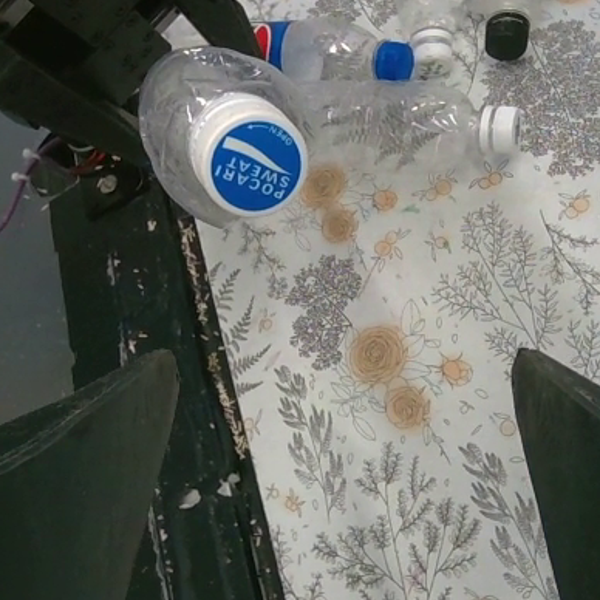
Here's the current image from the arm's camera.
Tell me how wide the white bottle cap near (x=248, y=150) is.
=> 0.032 m
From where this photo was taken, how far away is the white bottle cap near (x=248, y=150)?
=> 0.157 m
